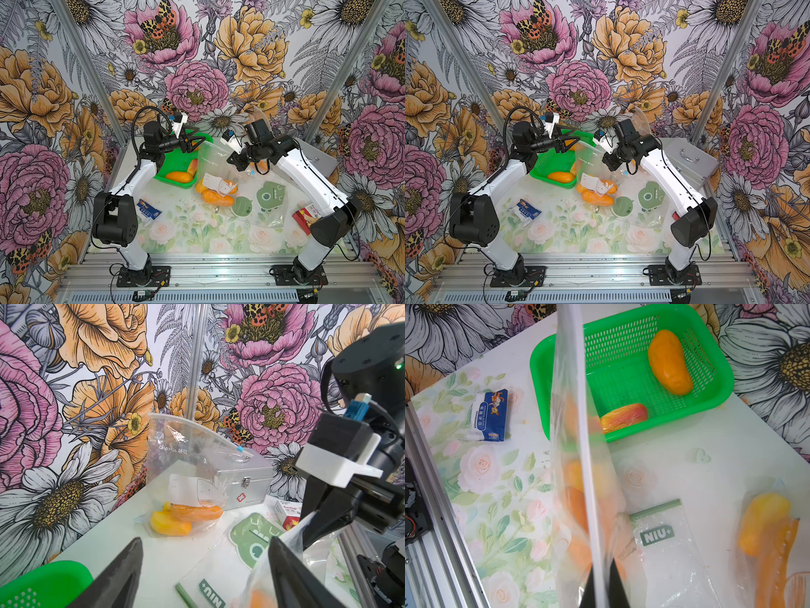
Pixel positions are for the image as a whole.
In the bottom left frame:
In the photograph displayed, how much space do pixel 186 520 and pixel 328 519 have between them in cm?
37.2

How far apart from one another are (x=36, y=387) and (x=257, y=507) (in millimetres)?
691

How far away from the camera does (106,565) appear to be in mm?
416

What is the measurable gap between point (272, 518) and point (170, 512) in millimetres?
385

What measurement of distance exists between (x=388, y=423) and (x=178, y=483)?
1.271ft

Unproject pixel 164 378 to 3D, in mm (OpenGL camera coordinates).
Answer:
(-132, 255, -594)

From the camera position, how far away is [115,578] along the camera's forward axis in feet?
0.232

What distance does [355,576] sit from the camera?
1.604 feet

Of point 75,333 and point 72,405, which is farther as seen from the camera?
point 72,405

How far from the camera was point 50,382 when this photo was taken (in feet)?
0.996

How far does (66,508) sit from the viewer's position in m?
0.407

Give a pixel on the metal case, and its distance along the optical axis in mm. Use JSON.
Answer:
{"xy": [248, 477], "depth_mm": 592}

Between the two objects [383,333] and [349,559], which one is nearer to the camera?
[383,333]

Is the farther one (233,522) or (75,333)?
(233,522)

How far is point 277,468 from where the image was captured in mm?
772

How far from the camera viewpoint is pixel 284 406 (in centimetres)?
67.2

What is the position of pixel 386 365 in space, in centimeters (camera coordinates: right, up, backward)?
(16.2, 7.5, -14.3)

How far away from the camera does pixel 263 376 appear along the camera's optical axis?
2.175 feet
